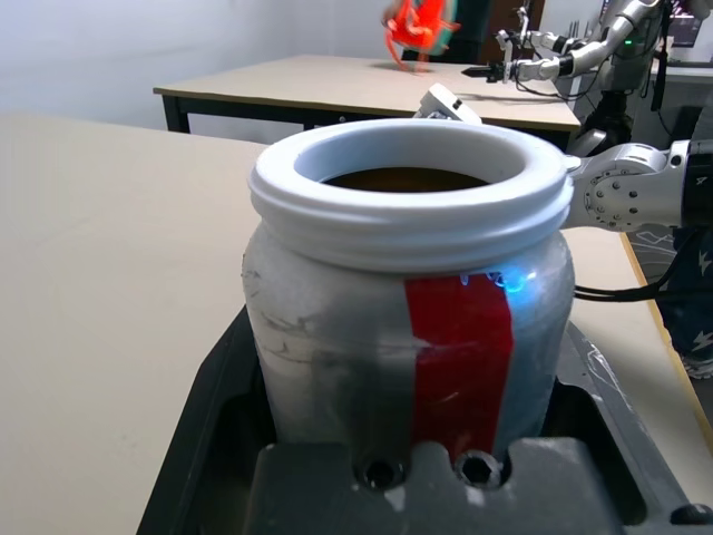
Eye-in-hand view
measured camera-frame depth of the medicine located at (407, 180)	9.6 cm
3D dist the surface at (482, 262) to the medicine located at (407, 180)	3.9 cm
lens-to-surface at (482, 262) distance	6.2 cm
